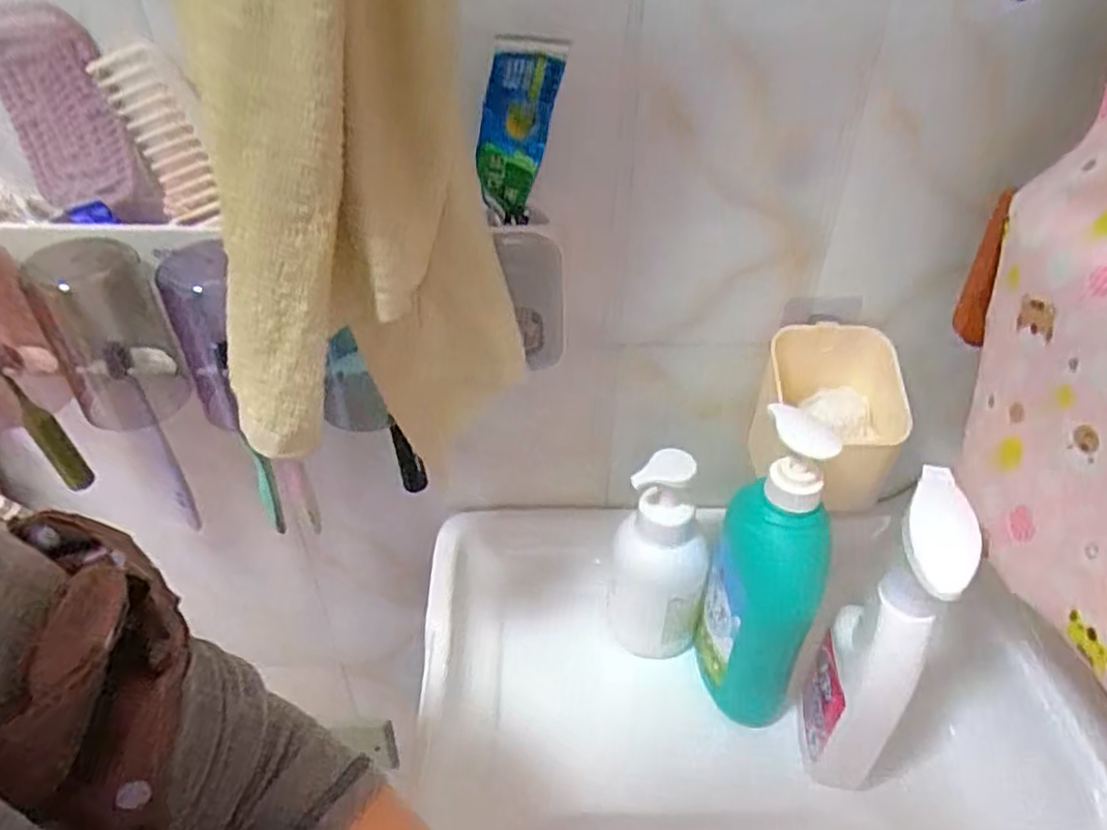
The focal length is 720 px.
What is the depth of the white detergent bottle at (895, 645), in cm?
48.2
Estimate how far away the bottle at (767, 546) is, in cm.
52.2
